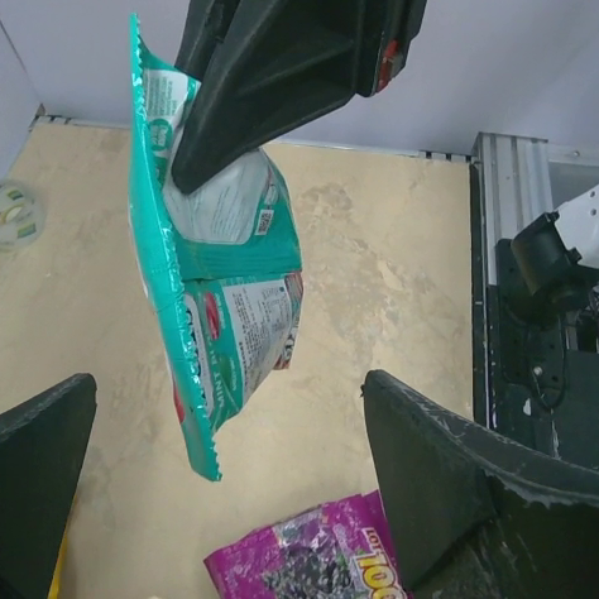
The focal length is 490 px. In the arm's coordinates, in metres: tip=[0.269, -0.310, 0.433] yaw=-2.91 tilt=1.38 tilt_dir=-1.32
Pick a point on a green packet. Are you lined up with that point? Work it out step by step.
Green packet: at (219, 258)
Spot straight below the gripper: (275, 529)
Offset right in the image: about -0.008 m
Offset up in the image: about 0.059 m
Image right, in the arm's axes = (cos(yaw), sin(yaw)) = (cos(-2.91), sin(-2.91)) = (-0.973, -0.230)
Image up, in the arm's axes = (-sin(yaw), cos(yaw)) = (0.230, -0.973)
Move = offset right * image right + offset up * image up = -0.008 * (-0.973, -0.230) + 0.059 * (0.230, -0.973) = (0.021, -0.056) m
New position = tip + move = (0.269, -0.310) + (0.021, -0.056) = (0.290, -0.366) m
Distance to move = sqrt(0.021^2 + (-0.056)^2) = 0.060 m
Lined up (within 0.02 m)? 0.060 >= 0.02, so no
